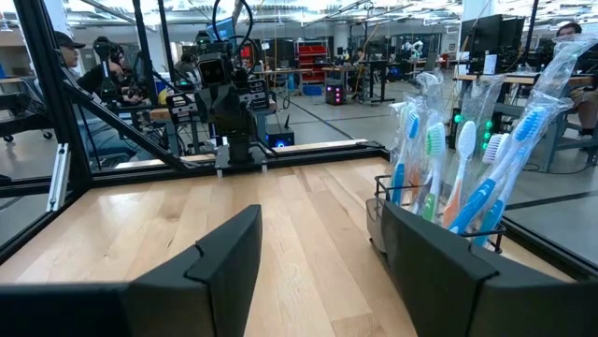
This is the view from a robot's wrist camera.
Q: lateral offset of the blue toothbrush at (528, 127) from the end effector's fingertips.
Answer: Roughly 0.172 m to the right.
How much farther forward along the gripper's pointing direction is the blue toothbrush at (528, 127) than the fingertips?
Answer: Close to 0.139 m.
